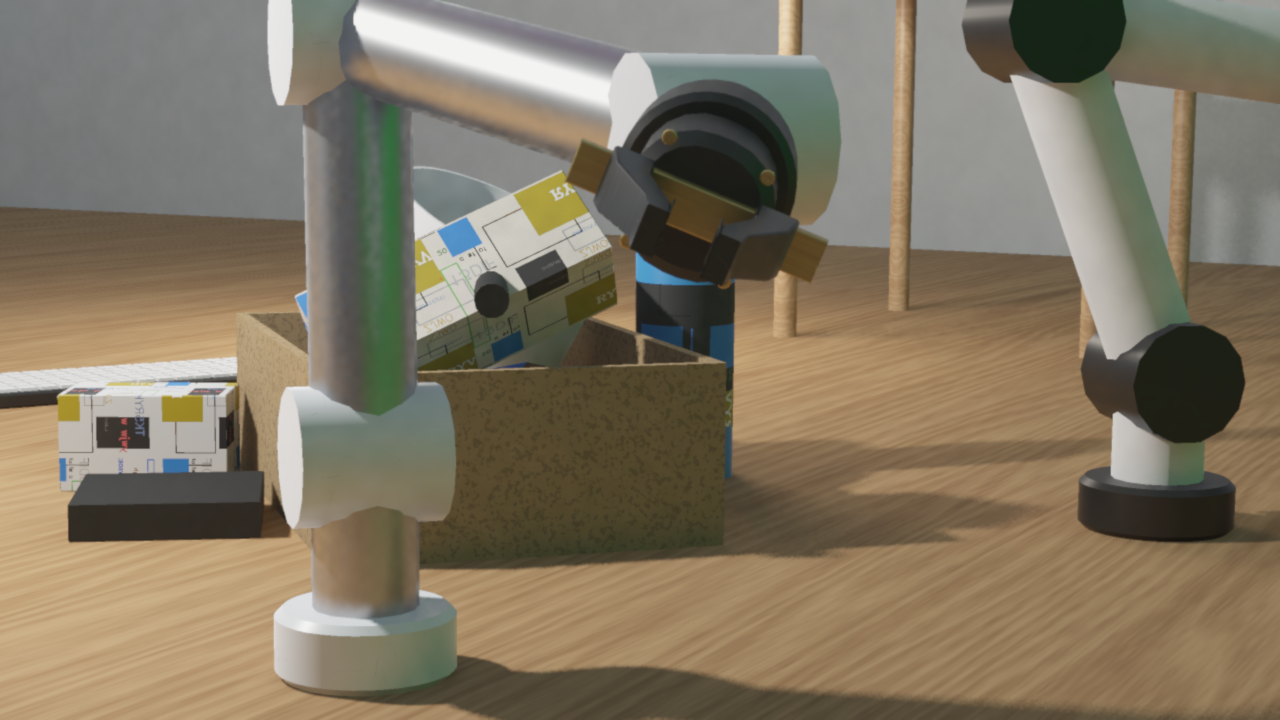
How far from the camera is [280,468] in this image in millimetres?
1077

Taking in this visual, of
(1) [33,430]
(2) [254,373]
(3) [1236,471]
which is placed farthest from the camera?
(1) [33,430]

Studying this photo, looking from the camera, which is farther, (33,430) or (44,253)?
(44,253)

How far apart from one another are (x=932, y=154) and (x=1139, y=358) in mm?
2688

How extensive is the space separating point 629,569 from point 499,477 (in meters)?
0.101

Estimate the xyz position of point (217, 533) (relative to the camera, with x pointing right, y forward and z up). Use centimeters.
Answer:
(-27.6, 139.1, -11.3)

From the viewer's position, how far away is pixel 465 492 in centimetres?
133.0

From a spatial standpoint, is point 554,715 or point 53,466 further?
point 53,466

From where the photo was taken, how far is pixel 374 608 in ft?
3.435

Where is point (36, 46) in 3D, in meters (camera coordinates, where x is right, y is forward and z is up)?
(-1.438, 5.077, 0.747)

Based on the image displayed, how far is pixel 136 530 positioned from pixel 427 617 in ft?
1.313

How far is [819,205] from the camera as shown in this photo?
84.9 cm

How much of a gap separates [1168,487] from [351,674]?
0.632 meters

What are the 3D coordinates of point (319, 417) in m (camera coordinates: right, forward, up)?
(-0.155, 1.028, -0.028)

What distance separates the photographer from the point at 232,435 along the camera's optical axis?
158.1 centimetres

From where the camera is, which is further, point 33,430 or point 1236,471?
point 33,430

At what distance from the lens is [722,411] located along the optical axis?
1.379 m

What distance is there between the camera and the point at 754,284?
3.290 meters

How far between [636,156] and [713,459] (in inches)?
28.24

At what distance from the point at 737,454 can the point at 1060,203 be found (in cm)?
42.3

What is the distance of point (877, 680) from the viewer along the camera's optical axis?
1074 mm

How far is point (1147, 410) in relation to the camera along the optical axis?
140.5 centimetres

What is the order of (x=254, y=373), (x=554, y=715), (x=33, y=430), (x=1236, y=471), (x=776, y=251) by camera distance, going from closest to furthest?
(x=776, y=251)
(x=554, y=715)
(x=254, y=373)
(x=1236, y=471)
(x=33, y=430)
